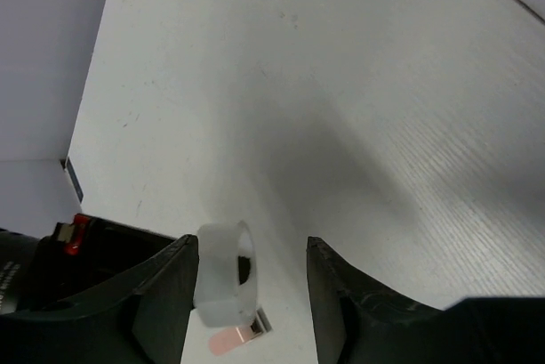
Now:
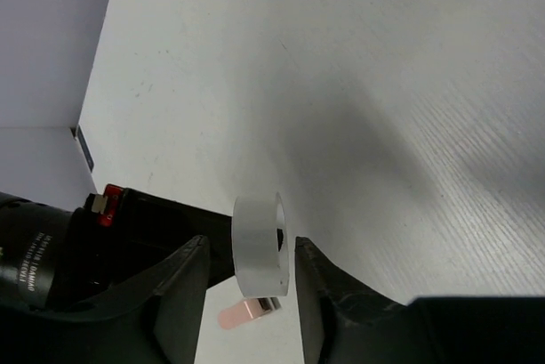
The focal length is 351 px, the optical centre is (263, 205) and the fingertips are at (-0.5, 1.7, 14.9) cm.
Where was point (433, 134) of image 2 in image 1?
[408, 150]
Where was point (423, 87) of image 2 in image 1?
[394, 105]
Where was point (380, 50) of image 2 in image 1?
[351, 72]
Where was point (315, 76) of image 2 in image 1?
[292, 100]
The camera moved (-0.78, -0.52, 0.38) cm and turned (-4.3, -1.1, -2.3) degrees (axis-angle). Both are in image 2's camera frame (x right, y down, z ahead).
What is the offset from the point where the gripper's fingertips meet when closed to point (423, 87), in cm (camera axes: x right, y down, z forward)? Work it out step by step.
Match in image 1: (394, 105)
Lens distortion: small, but the shift is too small to rely on once the turn is undone
Depth ≈ 23.8 cm
Right of the camera ≈ 11.0 cm
Down from the camera ≈ -8.1 cm
From the fingertips = (right, down, depth) − fingertips = (11.0, -8.1, 23.8) − (-0.5, 1.7, 14.9) = (11.5, -9.8, 8.9) cm
If I closed now, would that point be between the fingertips? no
